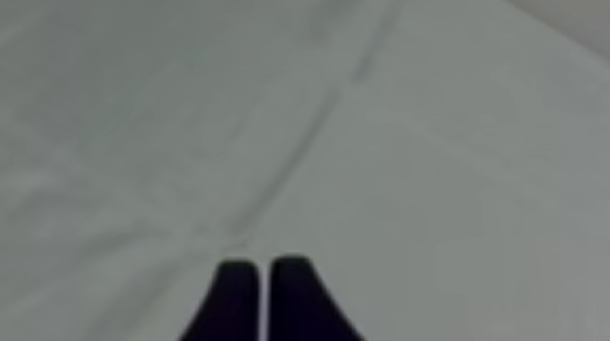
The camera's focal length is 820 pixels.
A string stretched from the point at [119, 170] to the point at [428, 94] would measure 23 cm.
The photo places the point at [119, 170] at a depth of 40 cm.
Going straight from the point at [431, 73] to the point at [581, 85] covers 15 cm.
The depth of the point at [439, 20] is 61 cm.
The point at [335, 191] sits 44 cm from the camera.
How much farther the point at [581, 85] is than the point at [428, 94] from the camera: 8 cm.
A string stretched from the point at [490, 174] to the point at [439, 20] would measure 16 cm.
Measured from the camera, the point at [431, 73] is 55 cm away.
